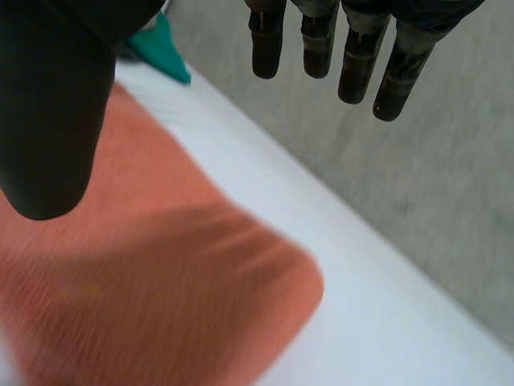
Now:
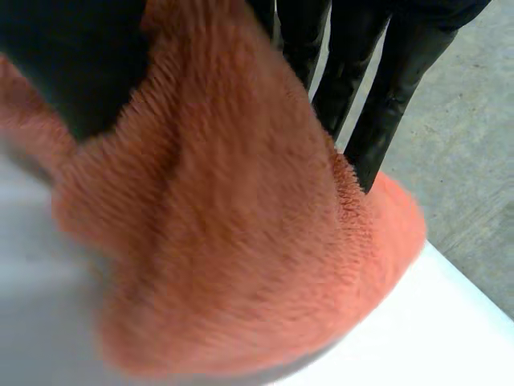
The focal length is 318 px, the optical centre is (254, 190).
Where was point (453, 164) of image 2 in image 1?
[306, 95]
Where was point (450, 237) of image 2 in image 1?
[307, 152]
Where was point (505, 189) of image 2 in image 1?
[338, 111]
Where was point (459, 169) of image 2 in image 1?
[310, 99]
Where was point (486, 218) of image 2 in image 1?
[328, 134]
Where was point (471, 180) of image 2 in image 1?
[317, 107]
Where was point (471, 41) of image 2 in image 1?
out of view
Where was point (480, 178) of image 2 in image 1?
[323, 104]
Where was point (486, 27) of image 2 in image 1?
out of view
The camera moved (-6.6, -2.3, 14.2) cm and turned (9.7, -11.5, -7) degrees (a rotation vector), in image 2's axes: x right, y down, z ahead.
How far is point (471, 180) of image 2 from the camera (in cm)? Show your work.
In image 1: (317, 107)
Lens distortion: small
Without the rotation = (317, 107) rotated by (-9.7, 11.5, 7) degrees = (391, 172)
Disparity in x = 391 - 471 = -80 px
Pixels from centre = 391 - 254 = 137 px
Depth = (focal length * move right - pixels from centre * move ahead) / disparity = (318 * (-6.6) - 137 * 14.2) / (-80) = (-2098.8 - 1945.4) / (-80) = -4044.2 / (-80) = 50.6 cm
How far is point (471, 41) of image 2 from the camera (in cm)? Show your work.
In image 1: out of view, so can't triangulate
Depth by eye ≈ 52.8 cm
